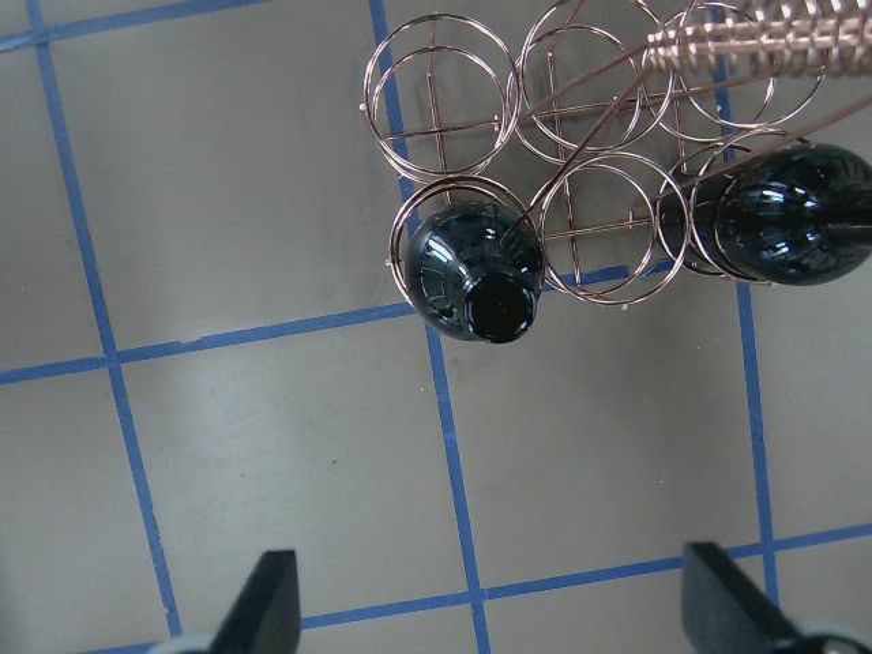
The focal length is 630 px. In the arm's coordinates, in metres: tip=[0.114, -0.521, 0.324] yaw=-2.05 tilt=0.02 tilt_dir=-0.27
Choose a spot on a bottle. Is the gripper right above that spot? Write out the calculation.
Bottle: at (473, 271)
Spot straight below the gripper: (457, 370)
Gap right in the image ≈ 0.002 m
Gap up in the image ≈ 0.073 m
Image right, in the arm's axes = (cos(yaw), sin(yaw)) = (cos(-2.05), sin(-2.05)) = (-0.461, -0.887)
Image up, in the arm's axes = (-sin(yaw), cos(yaw)) = (0.887, -0.461)
Move = gap right · image right + gap up · image up = 0.002 · (-0.461, -0.887) + 0.073 · (0.887, -0.461) = (0.064, -0.035) m
Target = tip + move = (0.114, -0.521) + (0.064, -0.035) = (0.178, -0.556) m
Distance to move = √(0.064² + (-0.035)²) = 0.073 m
Lined up (within 0.02 m)? 0.073 ≥ 0.02, so no
